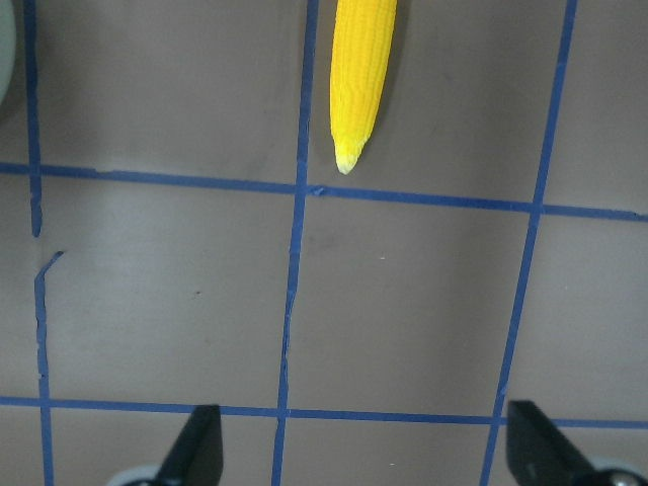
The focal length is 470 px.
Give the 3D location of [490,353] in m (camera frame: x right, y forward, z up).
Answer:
(0.176, 0.501, -0.116)

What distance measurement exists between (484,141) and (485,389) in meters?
0.264

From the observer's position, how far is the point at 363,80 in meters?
0.387

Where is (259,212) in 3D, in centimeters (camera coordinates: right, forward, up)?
(-6.3, 44.9, 3.1)

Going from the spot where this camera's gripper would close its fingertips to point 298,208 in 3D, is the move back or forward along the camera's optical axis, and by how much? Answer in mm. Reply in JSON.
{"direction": "forward", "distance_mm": 290}

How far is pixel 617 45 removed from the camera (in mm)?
434

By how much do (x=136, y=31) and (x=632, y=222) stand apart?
508 millimetres

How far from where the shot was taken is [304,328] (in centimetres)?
48.0

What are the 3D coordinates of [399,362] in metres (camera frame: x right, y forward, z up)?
(0.078, 0.496, -0.125)

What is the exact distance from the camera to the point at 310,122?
43.3cm

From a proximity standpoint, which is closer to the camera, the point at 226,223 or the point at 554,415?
the point at 226,223

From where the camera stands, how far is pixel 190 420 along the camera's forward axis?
0.135 meters

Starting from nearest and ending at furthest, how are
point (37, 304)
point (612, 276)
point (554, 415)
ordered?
point (37, 304) < point (612, 276) < point (554, 415)

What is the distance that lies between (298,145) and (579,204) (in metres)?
0.285

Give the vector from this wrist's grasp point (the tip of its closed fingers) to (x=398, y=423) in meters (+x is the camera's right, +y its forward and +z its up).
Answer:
(0.068, 0.352, -0.138)

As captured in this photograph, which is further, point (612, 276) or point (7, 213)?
point (612, 276)

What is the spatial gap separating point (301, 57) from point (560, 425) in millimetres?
481

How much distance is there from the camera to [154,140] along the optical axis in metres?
0.428

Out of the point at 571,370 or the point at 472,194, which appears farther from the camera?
the point at 571,370

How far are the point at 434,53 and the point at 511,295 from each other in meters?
0.252

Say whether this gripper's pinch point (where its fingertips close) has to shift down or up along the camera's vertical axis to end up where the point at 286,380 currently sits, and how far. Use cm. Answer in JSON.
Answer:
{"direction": "down", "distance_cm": 8.4}

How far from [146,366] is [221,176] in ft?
0.686

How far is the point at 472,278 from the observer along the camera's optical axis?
0.479 meters

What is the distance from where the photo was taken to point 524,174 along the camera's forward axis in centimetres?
45.7

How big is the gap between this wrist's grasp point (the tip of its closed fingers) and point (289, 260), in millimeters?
308

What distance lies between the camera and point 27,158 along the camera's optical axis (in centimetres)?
42.5

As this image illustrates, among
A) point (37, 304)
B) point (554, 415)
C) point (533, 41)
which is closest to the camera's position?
point (533, 41)
